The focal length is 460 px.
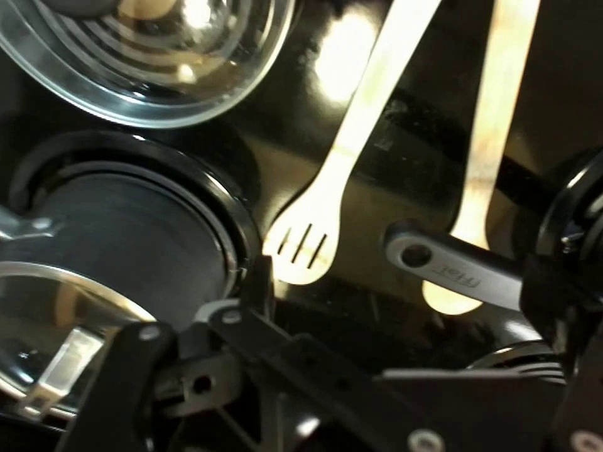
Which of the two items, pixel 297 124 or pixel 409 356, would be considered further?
pixel 409 356

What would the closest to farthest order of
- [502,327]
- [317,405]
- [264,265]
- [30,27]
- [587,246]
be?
1. [317,405]
2. [264,265]
3. [30,27]
4. [587,246]
5. [502,327]

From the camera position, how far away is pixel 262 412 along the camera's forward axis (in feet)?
0.329

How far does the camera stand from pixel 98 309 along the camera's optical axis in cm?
31.9

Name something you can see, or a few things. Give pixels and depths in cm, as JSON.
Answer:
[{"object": "slotted spoon", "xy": [352, 139], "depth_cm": 33.3}, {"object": "plain spoon", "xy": [493, 125], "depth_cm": 31.2}]

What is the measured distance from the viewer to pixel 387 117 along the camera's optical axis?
328 mm

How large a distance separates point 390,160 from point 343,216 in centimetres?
6.4

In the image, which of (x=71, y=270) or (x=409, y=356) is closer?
(x=71, y=270)

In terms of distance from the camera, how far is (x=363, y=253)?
1.334 ft

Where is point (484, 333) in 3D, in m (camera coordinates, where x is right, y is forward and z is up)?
(0.180, 0.448, -0.105)

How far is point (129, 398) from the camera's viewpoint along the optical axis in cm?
8.7

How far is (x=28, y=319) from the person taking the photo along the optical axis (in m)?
0.333

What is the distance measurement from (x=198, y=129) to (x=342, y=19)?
0.440 feet

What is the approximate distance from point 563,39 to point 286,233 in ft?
0.791

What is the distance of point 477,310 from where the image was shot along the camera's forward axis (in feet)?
1.413

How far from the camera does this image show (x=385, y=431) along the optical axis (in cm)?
7.0

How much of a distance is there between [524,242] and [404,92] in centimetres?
16.8

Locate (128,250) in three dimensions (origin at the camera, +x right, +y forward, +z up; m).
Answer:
(-0.118, 0.318, -0.017)
